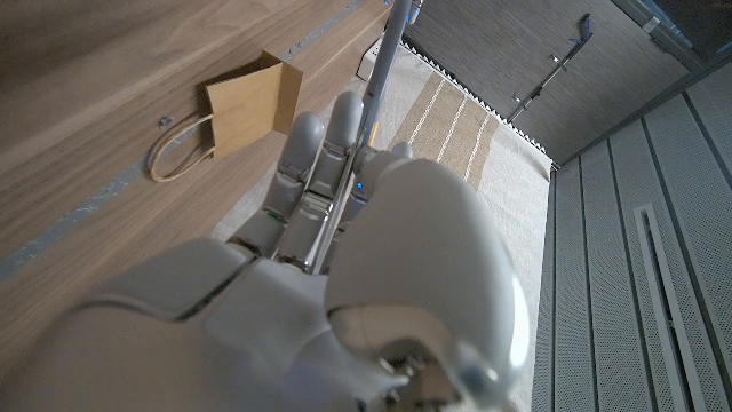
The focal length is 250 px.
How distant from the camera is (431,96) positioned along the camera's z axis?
982 mm

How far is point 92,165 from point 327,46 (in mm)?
460

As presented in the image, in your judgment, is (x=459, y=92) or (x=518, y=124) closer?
(x=459, y=92)

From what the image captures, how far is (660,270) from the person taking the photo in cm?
119.3

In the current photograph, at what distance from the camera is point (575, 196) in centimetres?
192.1

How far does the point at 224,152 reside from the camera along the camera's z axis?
14.40 inches

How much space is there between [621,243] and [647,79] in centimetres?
110.3

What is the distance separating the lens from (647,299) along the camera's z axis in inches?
45.76

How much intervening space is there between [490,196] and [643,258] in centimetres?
109.0

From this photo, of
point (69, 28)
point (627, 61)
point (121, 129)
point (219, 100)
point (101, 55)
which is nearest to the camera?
point (69, 28)

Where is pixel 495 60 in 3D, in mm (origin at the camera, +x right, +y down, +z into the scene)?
(963, -1095, 1954)

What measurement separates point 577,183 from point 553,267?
0.740 meters

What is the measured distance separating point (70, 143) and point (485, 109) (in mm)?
1183

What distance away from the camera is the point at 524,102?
204.5 cm

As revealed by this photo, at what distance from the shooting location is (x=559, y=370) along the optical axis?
1279 mm

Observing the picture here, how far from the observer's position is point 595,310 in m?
1.319

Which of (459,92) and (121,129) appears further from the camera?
(459,92)

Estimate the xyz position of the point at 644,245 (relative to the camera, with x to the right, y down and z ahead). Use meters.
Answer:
(1.412, 0.148, 1.311)

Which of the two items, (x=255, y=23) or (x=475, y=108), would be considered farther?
(x=475, y=108)

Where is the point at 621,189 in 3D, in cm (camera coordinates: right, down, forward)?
(160.7, -14.8, 162.8)

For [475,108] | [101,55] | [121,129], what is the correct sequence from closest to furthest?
[101,55], [121,129], [475,108]

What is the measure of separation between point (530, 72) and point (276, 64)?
7.234ft

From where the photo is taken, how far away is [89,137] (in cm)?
21.0
